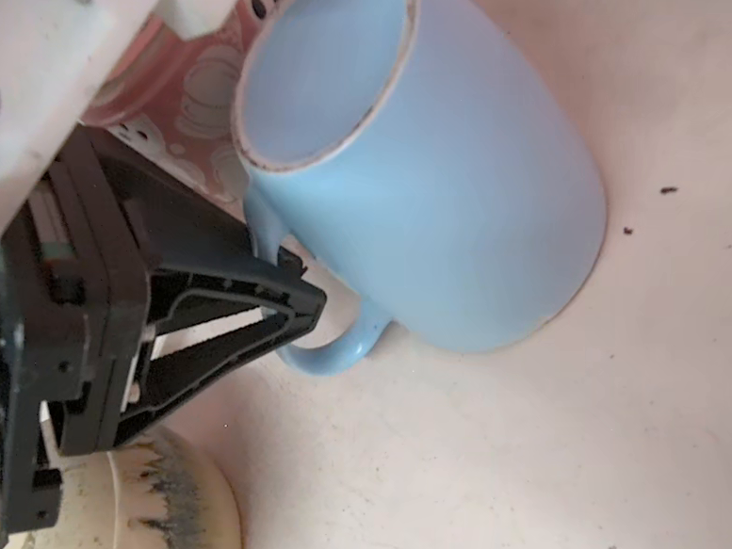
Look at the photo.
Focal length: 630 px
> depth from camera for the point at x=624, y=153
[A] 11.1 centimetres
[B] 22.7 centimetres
[B]
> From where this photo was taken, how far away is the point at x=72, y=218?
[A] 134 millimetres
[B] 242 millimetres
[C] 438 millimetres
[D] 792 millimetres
[A]
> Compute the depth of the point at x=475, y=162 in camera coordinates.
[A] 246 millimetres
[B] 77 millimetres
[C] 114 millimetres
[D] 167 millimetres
[D]
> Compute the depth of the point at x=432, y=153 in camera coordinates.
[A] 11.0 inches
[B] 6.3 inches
[B]
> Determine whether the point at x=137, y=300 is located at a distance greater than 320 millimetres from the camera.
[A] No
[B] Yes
[A]
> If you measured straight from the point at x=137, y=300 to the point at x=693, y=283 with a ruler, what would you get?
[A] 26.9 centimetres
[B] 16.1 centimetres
[B]
